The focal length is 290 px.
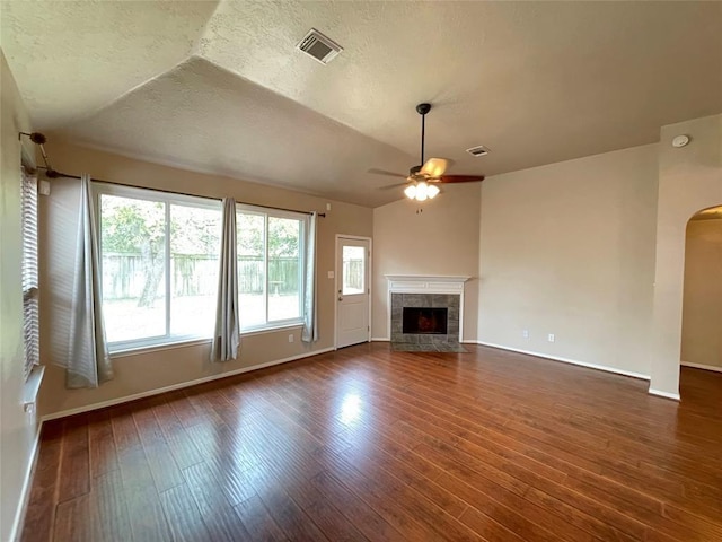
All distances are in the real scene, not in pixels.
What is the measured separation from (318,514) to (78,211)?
3465 millimetres

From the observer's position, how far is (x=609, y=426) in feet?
9.29

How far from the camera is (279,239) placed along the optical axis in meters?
4.68

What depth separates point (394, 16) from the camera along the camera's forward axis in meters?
1.91

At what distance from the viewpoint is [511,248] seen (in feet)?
17.3

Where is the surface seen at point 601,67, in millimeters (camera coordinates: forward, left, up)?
(2420, -2001, 1692)

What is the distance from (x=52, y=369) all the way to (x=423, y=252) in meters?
5.31

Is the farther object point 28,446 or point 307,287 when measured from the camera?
point 307,287

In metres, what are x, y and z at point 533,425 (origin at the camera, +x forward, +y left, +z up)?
(2.84, -1.68, -1.50)

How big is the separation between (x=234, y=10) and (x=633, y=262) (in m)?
5.35

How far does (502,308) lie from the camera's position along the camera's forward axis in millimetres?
5422

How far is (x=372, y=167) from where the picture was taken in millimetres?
4371

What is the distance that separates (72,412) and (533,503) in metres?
4.16

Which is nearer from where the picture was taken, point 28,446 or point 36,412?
point 28,446

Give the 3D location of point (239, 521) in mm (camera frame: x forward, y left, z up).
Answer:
(1767, 736, -1516)

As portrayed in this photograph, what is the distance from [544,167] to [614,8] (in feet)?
10.7

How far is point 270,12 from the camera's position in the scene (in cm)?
186

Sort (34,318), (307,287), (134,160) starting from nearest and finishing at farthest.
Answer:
(34,318) → (134,160) → (307,287)

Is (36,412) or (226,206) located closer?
(36,412)

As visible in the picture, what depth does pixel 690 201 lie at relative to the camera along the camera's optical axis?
10.7ft

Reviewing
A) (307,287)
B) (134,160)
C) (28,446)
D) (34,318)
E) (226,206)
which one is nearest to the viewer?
(28,446)

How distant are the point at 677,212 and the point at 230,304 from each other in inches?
217

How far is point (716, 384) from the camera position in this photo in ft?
12.6
